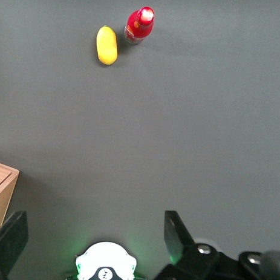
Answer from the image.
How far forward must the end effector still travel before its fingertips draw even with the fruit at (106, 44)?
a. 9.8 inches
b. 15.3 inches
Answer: b
